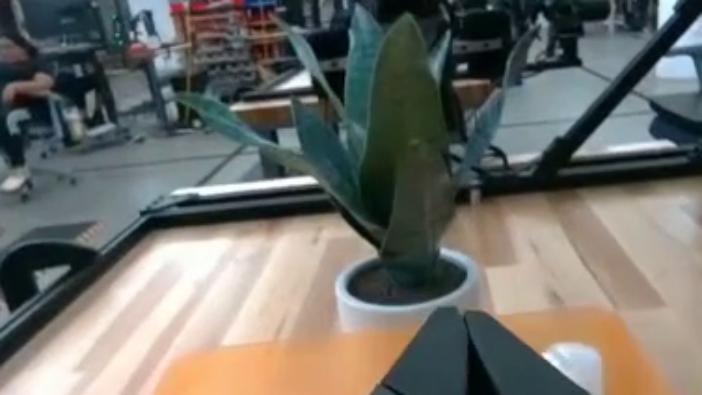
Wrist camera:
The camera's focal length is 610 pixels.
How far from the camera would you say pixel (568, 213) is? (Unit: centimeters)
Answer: 71.6 centimetres
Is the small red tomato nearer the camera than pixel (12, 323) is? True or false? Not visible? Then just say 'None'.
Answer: None
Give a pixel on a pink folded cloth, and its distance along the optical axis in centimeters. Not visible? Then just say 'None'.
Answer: None
